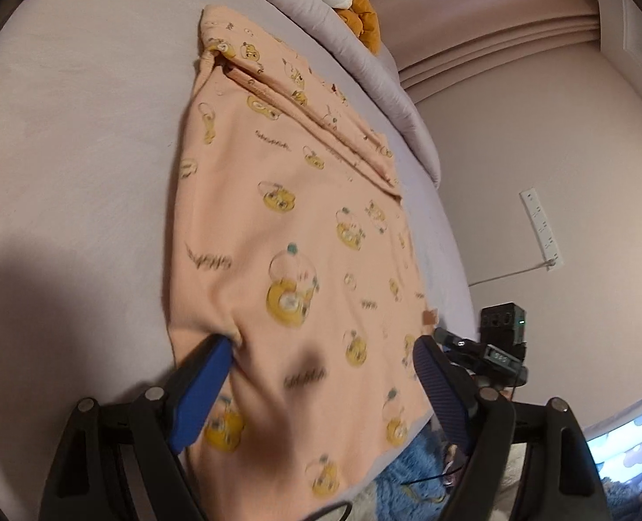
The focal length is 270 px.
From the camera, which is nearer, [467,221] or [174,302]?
[174,302]

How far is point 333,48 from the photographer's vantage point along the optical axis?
1.616 feet

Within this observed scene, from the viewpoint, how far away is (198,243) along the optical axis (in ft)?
0.334

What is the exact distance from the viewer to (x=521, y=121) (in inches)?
42.50

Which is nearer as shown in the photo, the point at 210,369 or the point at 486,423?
the point at 486,423

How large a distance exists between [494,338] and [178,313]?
382mm

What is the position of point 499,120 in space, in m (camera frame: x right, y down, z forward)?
(1.032, -0.831, 1.166)

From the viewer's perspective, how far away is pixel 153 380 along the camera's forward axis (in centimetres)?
7.4

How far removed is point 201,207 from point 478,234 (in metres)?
1.463

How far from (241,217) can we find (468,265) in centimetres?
142.8

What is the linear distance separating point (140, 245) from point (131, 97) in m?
0.073

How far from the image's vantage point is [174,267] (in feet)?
0.292

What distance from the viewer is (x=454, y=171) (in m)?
1.353

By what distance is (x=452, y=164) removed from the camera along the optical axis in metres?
1.363

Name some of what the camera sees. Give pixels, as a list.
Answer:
- bed (75, 156)
- peach garment (300, 252)

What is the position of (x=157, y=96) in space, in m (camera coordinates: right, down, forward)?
(-0.081, -0.082, 0.097)

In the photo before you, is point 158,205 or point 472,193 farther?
point 472,193

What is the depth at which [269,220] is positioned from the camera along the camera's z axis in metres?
0.136
